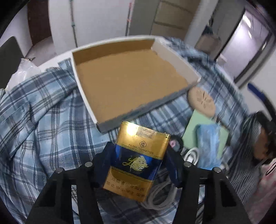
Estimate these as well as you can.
> I need to know which is nearer the camera, the open cardboard box seen at 131,81 or the point at 196,118.
The point at 196,118 is nearer the lens.
> Looking at this photo, would you say the point at 174,116 is nearer to the camera than the point at 124,122?
Nope
> For the log: distance between the open cardboard box seen at 131,81 and the point at 196,118 in centimetres?
Around 14.3 centimeters.
> In this picture, how far from the camera is the point at 132,114 in centimetres?
The point at 132,114 sits about 14.1 centimeters away.
